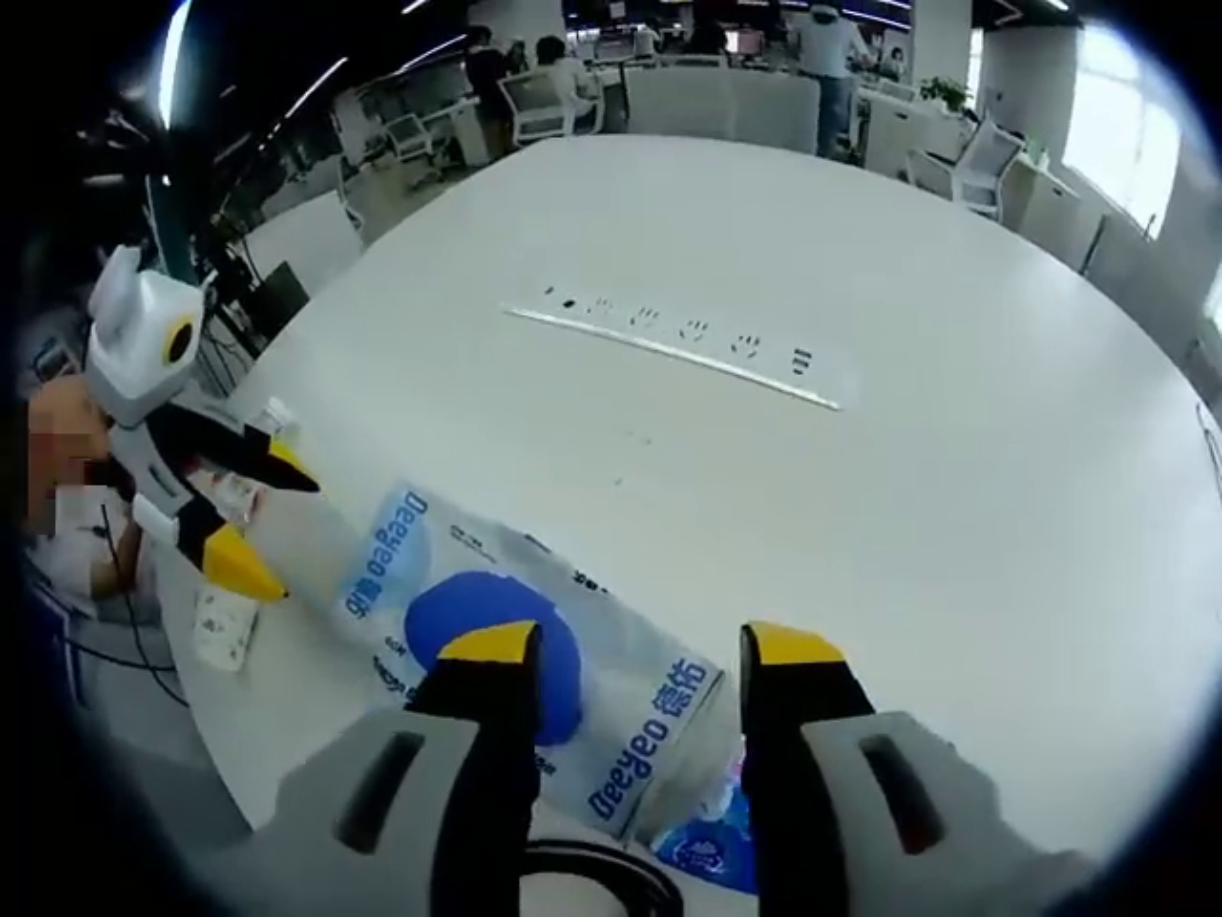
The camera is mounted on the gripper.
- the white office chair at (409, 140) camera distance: 280.9 centimeters
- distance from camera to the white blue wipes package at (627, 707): 15.7 centimeters
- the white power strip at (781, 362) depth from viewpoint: 27.4 centimeters
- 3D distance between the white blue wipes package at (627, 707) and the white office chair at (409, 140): 481.5 centimeters
